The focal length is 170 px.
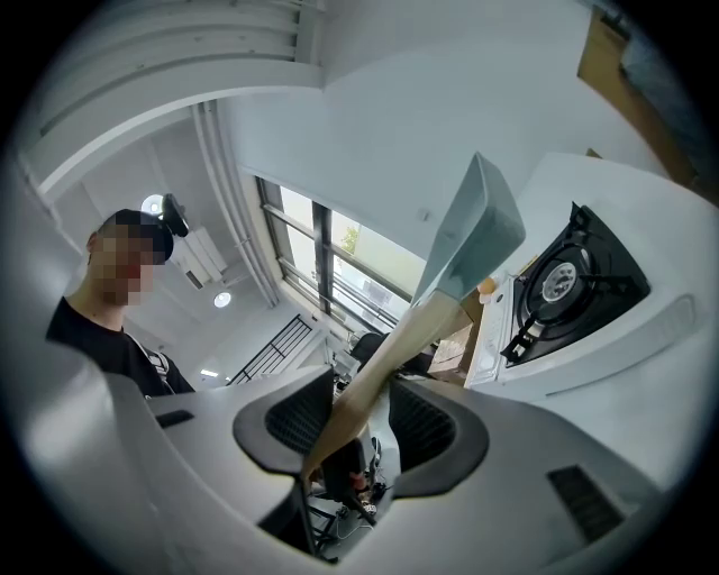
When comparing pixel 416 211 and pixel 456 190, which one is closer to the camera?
pixel 456 190

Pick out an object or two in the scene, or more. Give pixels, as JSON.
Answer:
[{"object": "handle", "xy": [388, 365]}, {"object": "pan", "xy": [478, 230]}]

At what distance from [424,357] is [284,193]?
330.0cm

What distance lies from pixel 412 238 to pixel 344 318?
3.628 metres

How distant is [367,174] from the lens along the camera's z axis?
1.296 meters

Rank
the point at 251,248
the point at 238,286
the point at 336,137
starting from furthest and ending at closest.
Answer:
the point at 238,286 → the point at 251,248 → the point at 336,137

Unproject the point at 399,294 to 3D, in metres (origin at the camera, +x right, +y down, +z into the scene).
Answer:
(0.587, 0.169, 2.460)

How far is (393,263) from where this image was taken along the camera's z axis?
2.223 meters

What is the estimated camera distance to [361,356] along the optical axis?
1.380 m

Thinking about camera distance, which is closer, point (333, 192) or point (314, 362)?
point (333, 192)

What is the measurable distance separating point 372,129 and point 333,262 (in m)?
2.341

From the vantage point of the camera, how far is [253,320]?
5.703 m

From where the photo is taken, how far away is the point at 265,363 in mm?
4955

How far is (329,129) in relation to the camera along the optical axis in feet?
3.858

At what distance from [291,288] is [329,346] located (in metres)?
2.752

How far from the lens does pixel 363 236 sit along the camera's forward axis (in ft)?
7.391

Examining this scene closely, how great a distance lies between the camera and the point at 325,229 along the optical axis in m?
2.596

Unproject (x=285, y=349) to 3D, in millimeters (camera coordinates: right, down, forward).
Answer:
(-2553, 2303, 5372)
